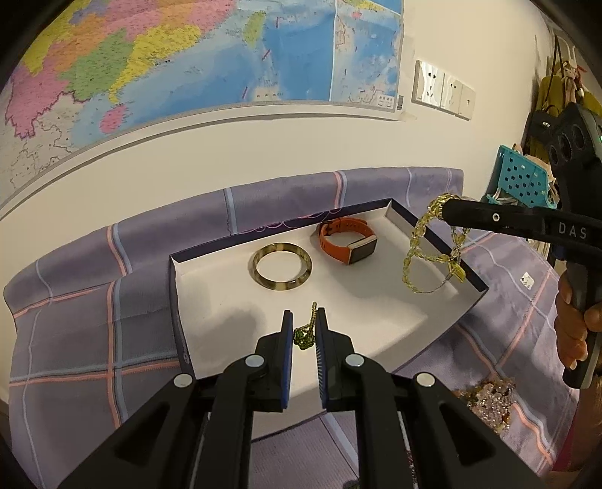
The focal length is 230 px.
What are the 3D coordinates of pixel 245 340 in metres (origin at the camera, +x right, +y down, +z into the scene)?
(-0.049, 0.069, 0.185)

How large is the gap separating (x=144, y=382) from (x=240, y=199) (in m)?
0.24

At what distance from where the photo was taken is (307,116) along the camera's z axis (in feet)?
0.90

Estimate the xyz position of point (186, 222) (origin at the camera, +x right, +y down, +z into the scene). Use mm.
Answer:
(-149, -48, 268)

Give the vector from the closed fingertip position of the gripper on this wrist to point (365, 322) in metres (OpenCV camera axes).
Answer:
(0.059, 0.024, 0.073)

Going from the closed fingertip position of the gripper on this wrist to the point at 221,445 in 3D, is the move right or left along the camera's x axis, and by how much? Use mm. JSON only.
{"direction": "left", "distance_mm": 20}

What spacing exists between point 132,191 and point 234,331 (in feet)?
0.72

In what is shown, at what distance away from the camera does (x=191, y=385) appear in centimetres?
6.4

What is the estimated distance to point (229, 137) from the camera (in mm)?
248

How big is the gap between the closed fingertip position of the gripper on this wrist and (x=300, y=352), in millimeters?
66

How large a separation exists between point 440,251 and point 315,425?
243 millimetres

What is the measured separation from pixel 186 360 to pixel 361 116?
1.252ft

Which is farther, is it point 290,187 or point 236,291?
point 290,187

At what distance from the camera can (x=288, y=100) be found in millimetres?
245

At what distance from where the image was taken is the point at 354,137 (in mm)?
323

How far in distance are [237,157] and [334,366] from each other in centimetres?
27.6

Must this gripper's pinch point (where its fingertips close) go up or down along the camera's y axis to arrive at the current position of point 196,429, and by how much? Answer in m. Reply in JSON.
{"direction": "down", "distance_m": 0.020}

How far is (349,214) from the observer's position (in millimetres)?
292

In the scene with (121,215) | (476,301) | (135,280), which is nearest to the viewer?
(476,301)

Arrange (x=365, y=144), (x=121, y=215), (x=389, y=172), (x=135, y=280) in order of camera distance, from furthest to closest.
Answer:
(x=389, y=172) > (x=365, y=144) > (x=121, y=215) > (x=135, y=280)

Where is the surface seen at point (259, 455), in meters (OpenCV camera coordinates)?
(-0.030, 0.139, 0.118)

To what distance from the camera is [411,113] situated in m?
0.33

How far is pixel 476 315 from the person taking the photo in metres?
0.21

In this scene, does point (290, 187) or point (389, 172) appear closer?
point (290, 187)

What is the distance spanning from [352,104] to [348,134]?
5.1 cm

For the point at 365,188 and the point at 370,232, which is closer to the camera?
the point at 370,232

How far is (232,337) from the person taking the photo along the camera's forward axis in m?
0.18
